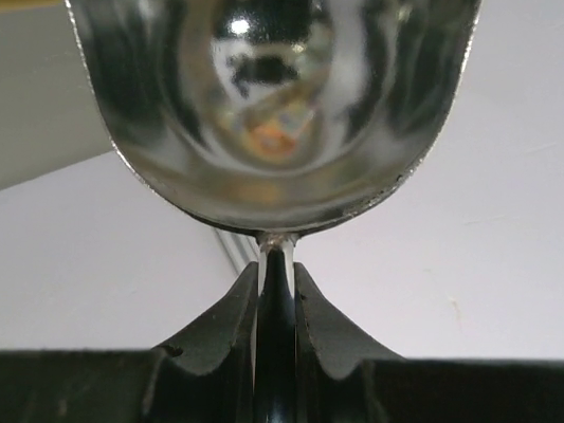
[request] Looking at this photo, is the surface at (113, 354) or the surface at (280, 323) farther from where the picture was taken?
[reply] the surface at (280, 323)
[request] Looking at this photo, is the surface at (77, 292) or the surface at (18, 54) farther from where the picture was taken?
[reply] the surface at (77, 292)
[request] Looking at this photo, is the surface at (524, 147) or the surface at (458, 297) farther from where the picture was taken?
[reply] the surface at (458, 297)
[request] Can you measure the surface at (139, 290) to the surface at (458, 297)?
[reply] 0.356 metres
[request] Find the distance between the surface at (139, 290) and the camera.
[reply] 0.497 metres
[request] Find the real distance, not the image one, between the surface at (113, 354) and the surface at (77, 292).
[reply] 0.486 metres
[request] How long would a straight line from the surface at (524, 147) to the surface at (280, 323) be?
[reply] 0.215 metres
